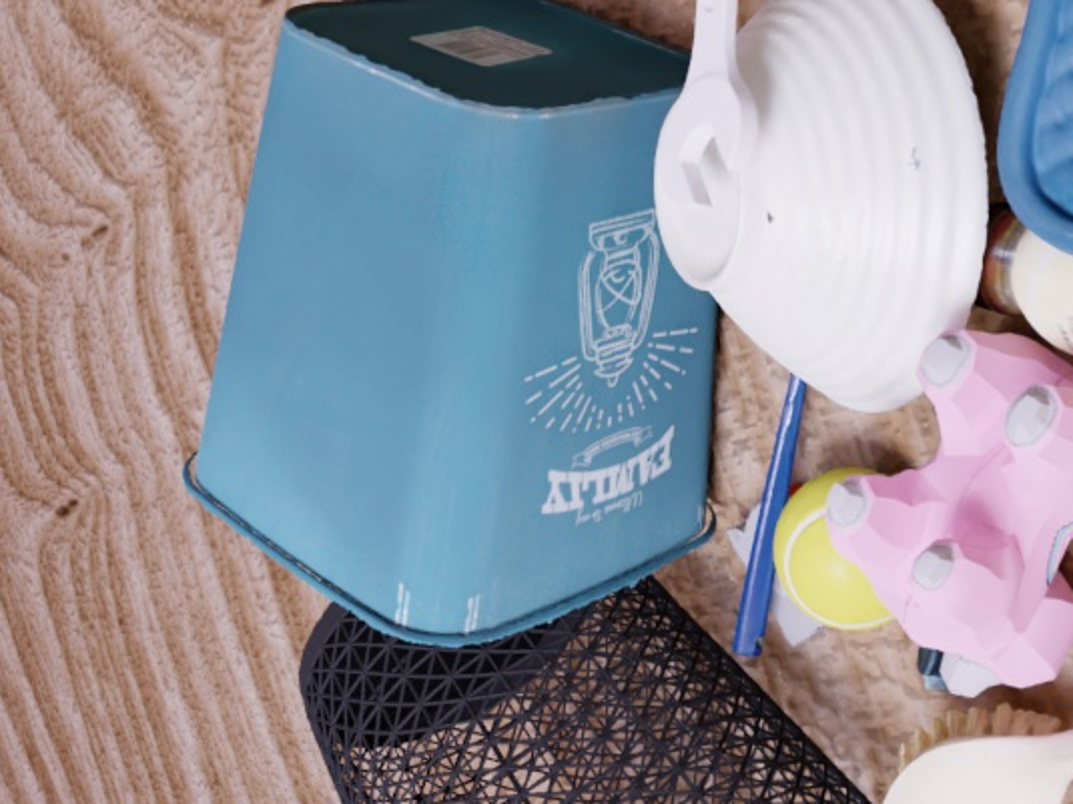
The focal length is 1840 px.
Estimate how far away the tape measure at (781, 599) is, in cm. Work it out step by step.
Edge pixels: (726, 531), (807, 642)
Actual span ≈ 6.1 cm
Apparent span = √((807 − 726)² + (642 − 531)²) = 137 px
Depth = focal length × actual span / apparent span = 1840 × 6.1 / 137 = 81.9 cm
